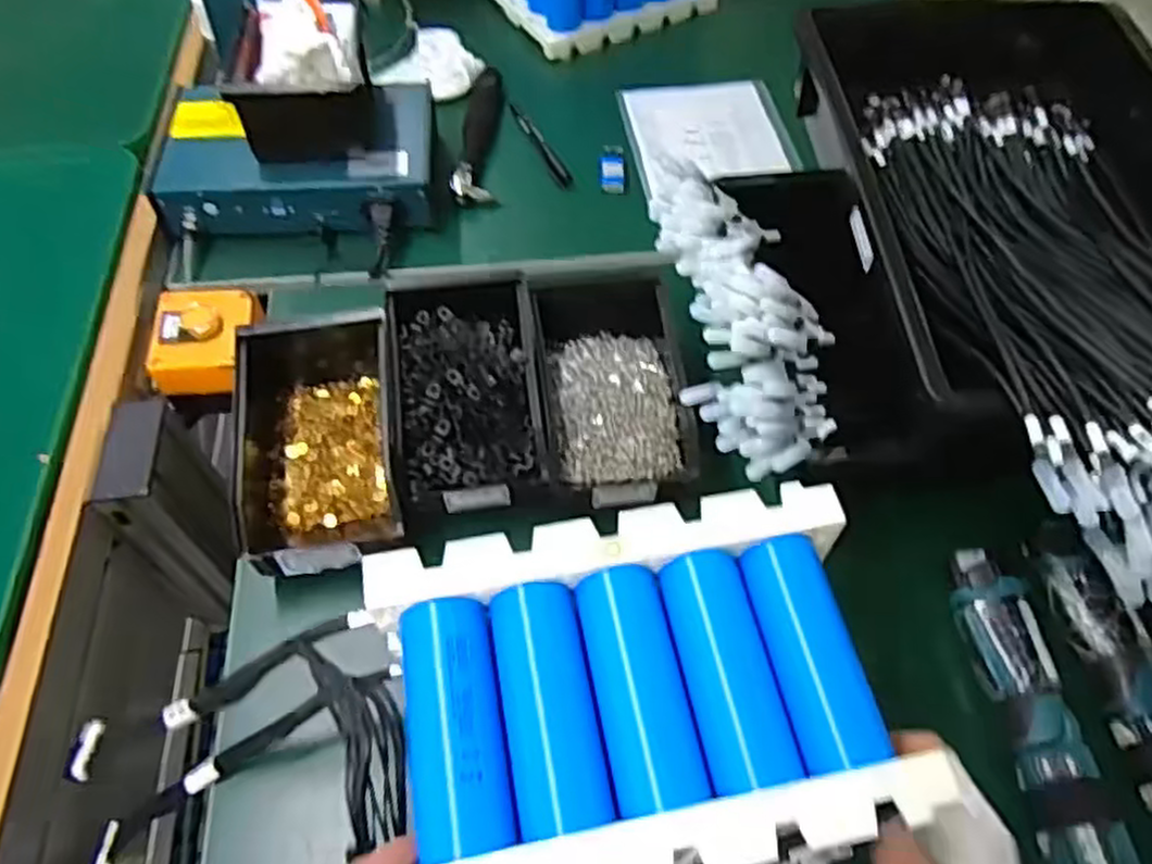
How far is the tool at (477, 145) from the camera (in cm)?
81.5
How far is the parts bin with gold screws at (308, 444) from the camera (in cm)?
58.3
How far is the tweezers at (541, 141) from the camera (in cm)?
82.3
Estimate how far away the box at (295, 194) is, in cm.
74.5
